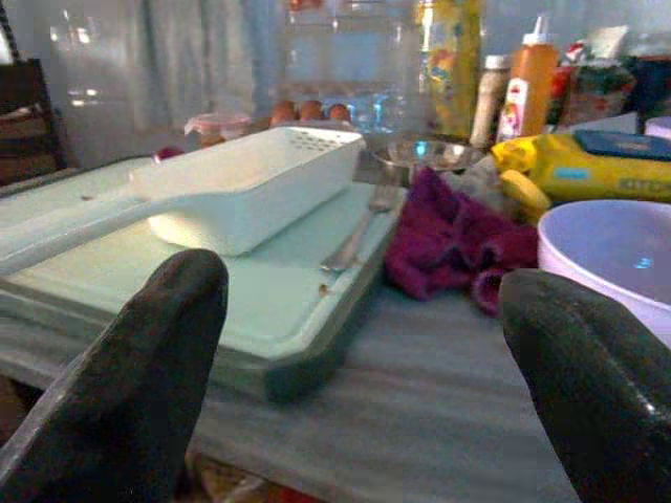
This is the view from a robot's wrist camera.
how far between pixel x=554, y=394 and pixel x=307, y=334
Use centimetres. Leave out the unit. 14.3
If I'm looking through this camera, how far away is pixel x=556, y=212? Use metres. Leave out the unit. 0.245
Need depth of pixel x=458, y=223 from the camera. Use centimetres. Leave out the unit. 30.3
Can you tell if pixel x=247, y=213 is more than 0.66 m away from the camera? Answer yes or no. No
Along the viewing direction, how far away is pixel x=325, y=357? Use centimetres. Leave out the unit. 21.0
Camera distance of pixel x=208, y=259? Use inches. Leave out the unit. 3.6
